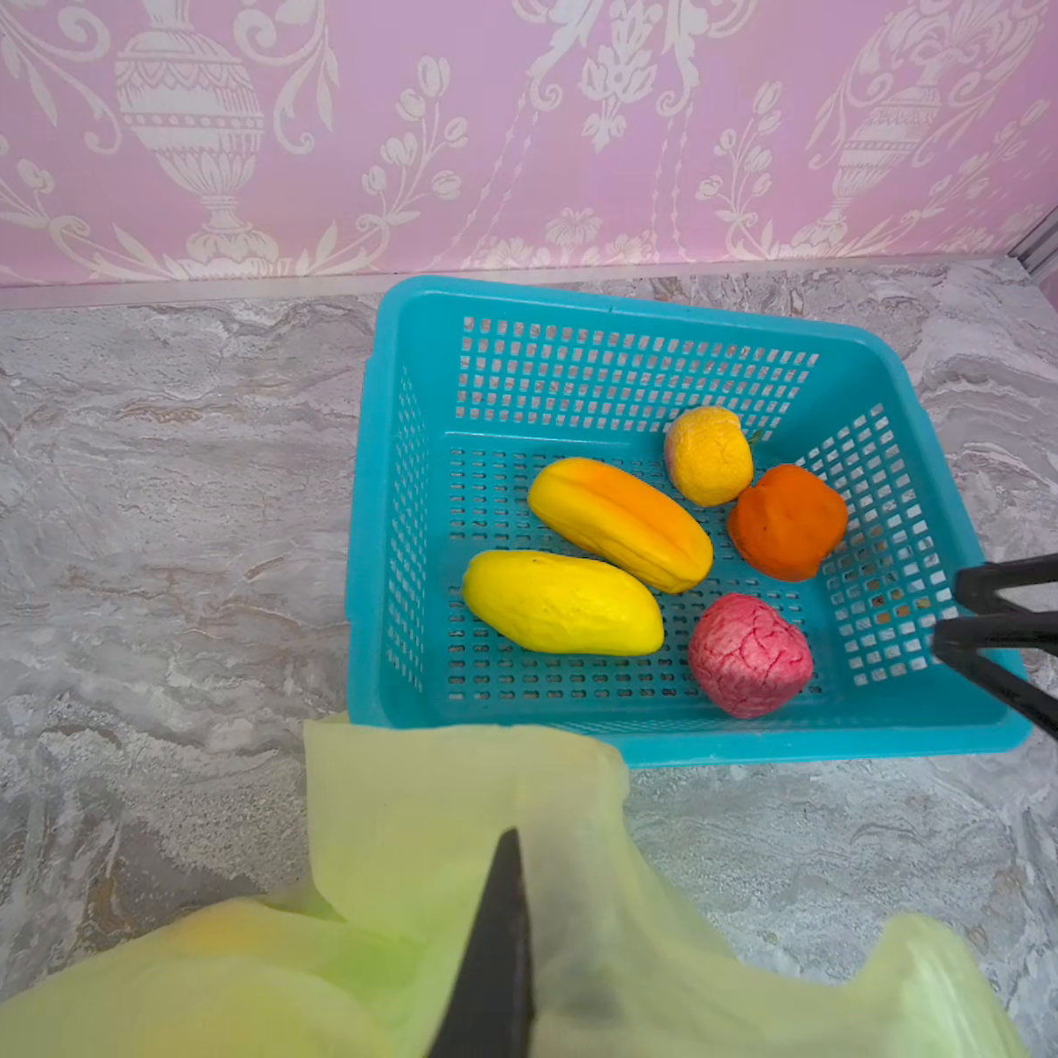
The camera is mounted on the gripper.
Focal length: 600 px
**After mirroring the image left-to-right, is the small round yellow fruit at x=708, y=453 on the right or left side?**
Left.

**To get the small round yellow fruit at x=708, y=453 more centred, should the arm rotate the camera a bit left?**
No.

